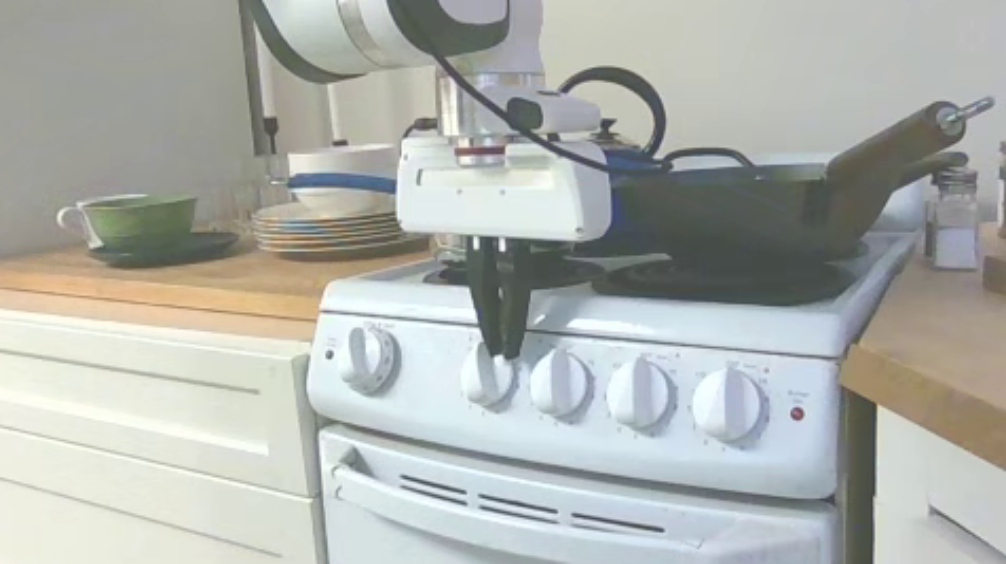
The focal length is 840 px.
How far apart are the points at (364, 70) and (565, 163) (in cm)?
15.8
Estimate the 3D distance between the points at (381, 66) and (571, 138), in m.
0.143
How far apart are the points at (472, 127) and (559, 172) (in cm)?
7.5
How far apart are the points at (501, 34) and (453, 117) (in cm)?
7.5
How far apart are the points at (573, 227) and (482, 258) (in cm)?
10.1
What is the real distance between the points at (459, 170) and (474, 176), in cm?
1.6
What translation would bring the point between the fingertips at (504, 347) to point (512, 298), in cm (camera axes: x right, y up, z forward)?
0.8, 4.1, -1.8
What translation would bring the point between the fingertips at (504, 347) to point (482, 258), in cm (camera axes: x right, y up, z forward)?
-1.6, 7.2, -1.1
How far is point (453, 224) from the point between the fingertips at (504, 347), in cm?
10.7
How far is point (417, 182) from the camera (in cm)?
69.5
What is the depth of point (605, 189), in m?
0.619
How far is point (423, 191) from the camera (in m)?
0.691
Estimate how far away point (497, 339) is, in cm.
66.8
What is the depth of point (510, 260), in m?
0.652
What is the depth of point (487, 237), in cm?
66.4
